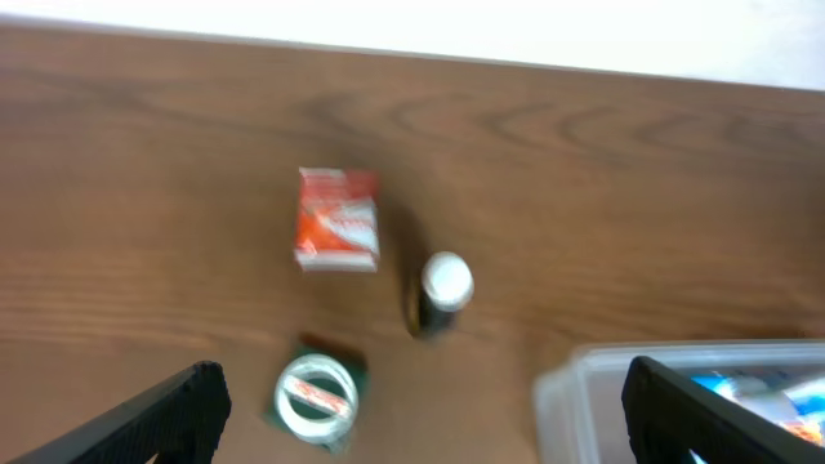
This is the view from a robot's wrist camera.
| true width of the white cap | 37 mm |
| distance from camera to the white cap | 280 mm |
